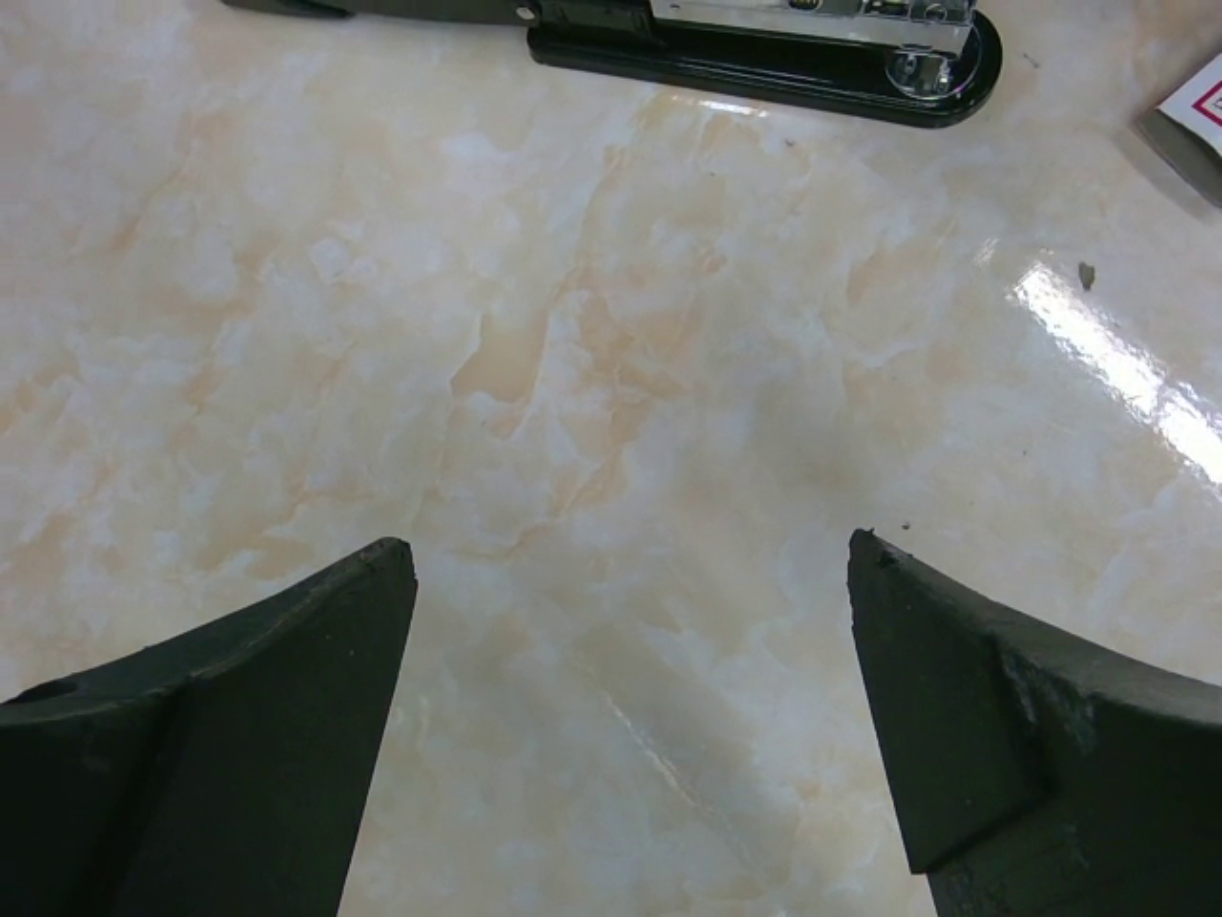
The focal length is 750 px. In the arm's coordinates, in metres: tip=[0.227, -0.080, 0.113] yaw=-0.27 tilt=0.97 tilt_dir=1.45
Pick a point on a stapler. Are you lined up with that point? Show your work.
Stapler: at (905, 62)
Going straight down, the gripper lands at: (693, 541)
Gap right in the image ≈ 0.070 m
Gap up in the image ≈ 0.146 m
Image right, in the arm's axes = (cos(yaw), sin(yaw)) = (cos(-0.27), sin(-0.27)) = (0.964, -0.267)
Image up, in the arm's axes = (-sin(yaw), cos(yaw)) = (0.267, 0.964)
Move = gap right × image right + gap up × image up = 0.070 × (0.964, -0.267) + 0.146 × (0.267, 0.964) = (0.106, 0.122) m
Target = tip + move = (0.227, -0.080) + (0.106, 0.122) = (0.333, 0.042) m
Length of the move = √(0.106² + 0.122²) = 0.162 m
Lined up (within 0.02 m)? 0.162 ≥ 0.02, so no
